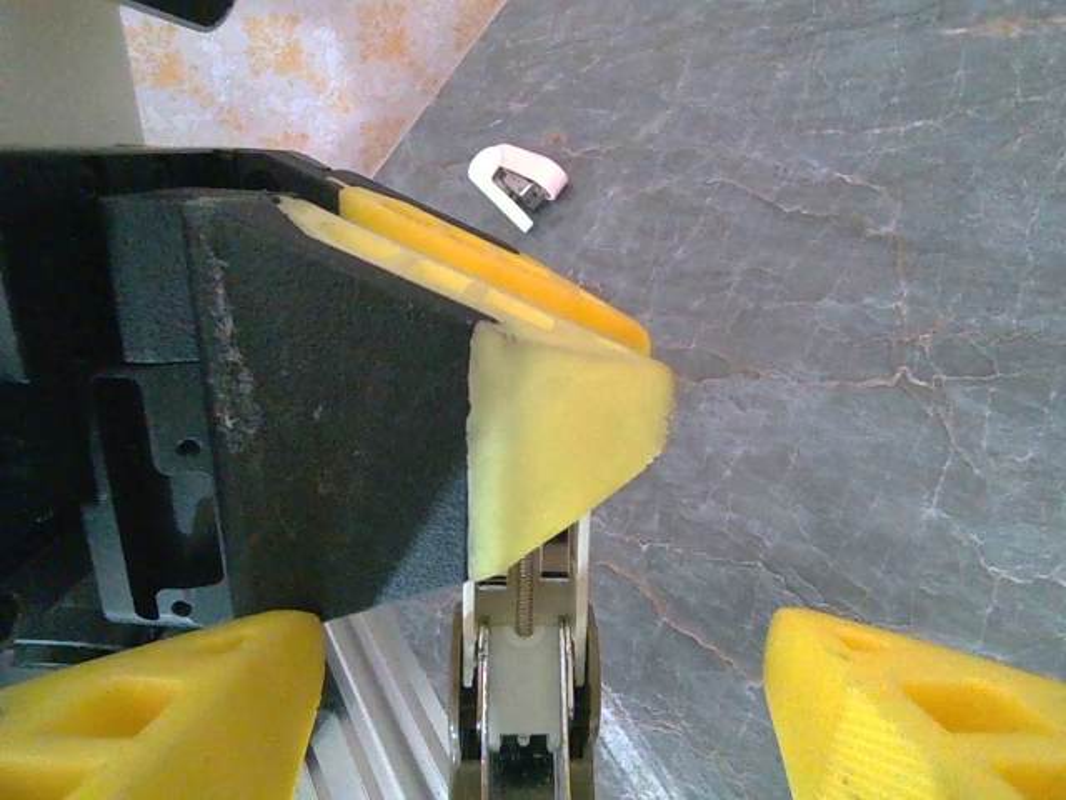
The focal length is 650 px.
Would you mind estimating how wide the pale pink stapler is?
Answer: 3.8 centimetres
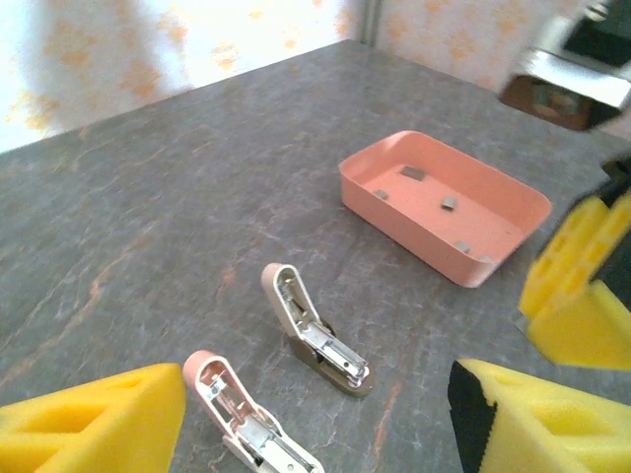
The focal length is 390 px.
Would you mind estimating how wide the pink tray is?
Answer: 18.4 centimetres
